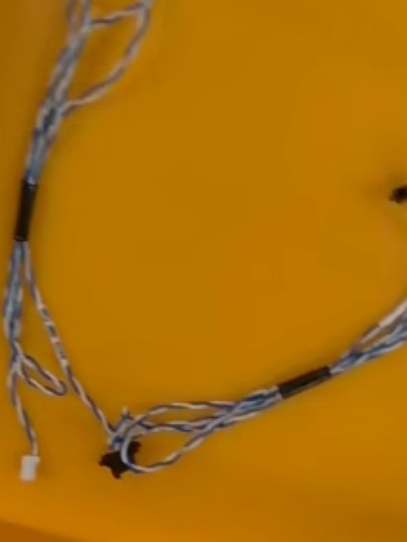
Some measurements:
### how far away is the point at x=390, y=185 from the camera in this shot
0.253 metres

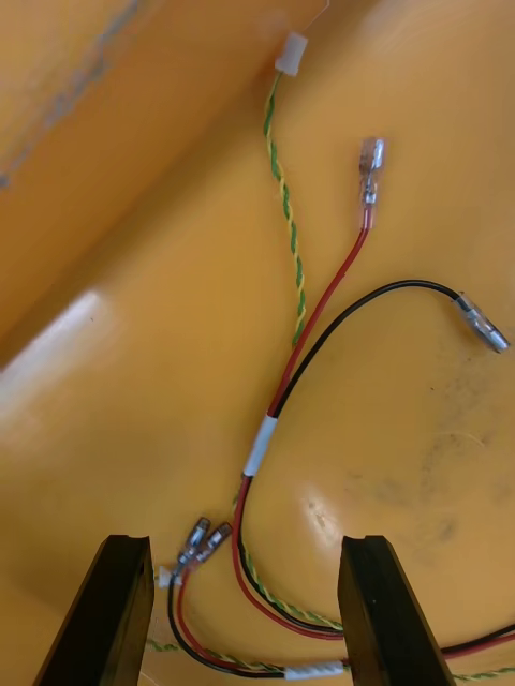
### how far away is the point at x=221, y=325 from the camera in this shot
0.129 metres

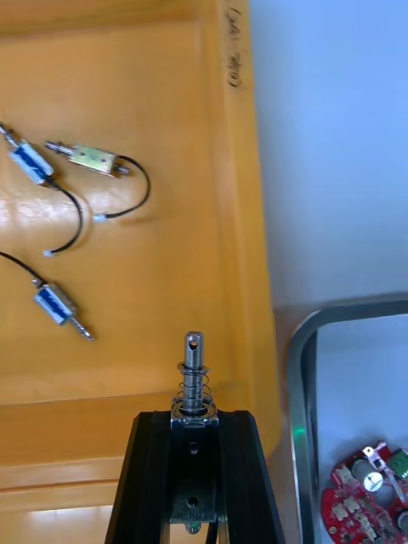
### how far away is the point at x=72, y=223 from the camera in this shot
0.246 metres

